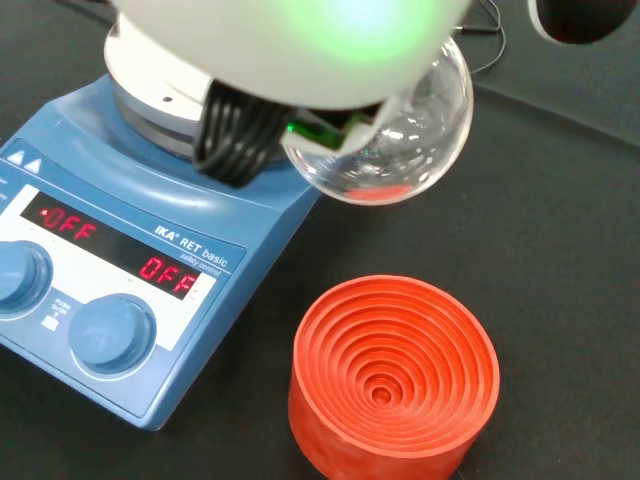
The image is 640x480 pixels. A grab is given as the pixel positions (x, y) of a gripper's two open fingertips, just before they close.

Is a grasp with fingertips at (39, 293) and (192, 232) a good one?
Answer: No

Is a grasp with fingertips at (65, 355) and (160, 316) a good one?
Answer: Yes

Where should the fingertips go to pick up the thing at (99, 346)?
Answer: [[70, 385], [154, 287]]

